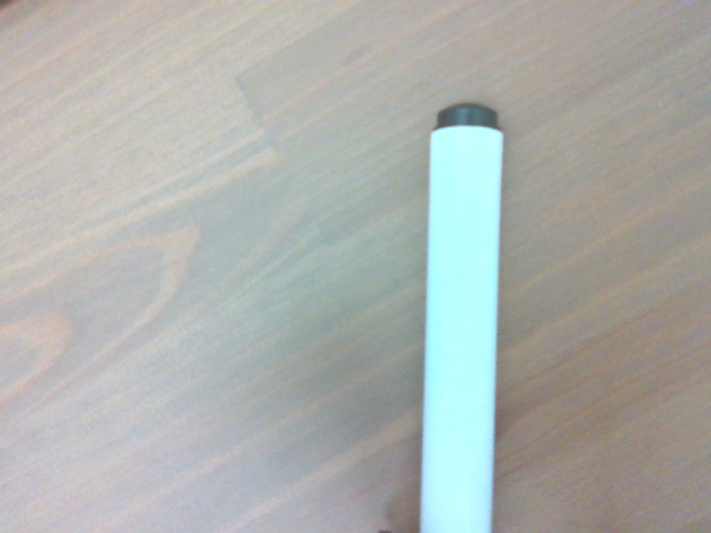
More than 8.5 cm between the camera and the marker near 461,334?
a) No b) Yes

b

Compare the surface at 91,327 with the surface at 478,364: which one is closer to the camera?
a) the surface at 91,327 b) the surface at 478,364

b

Is the surface at 648,330 less than 20 cm away from where the picture was taken?
a) Yes b) No

a

Give the depth of the surface at 250,352 relative to the camera.
a) 15 cm b) 25 cm

a

Let me know the depth of the surface at 368,421.
a) 44 cm b) 26 cm c) 15 cm d) 9 cm

c

Using depth, how far is the surface at 250,352 from the marker near 461,334?
a) 3 cm b) 5 cm

b

Now find how far the surface at 478,364 is from the surface at 648,330.
a) 4 cm b) 9 cm c) 2 cm d) 1 cm

a

